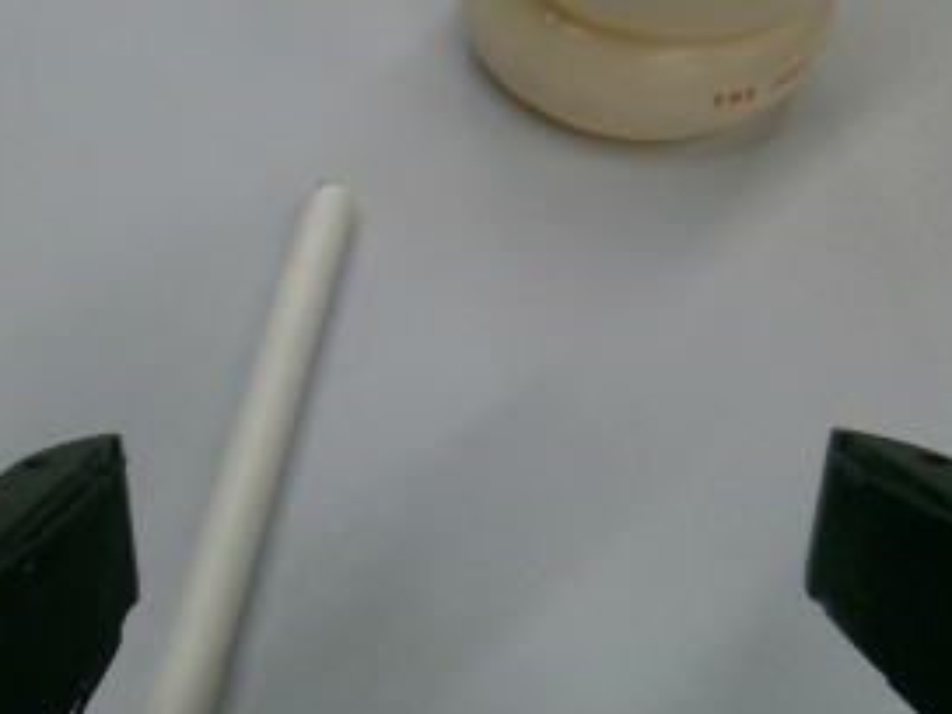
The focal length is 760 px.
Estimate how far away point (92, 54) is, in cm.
23.0
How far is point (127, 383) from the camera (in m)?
0.18
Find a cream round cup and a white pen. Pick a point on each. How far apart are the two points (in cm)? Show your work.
Cream round cup: at (649, 61), depth ~ 18.3 cm
White pen: at (246, 488), depth ~ 16.8 cm
Offset across the image ~ 13.9 cm
Depth offset = 18.3 - 16.8 = 1.5 cm
Distance = sqrt(offset across the image**2 + depth offset**2) = sqrt(13.9**2 + 1.5**2) = 14.0 cm
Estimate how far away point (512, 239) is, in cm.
20.0
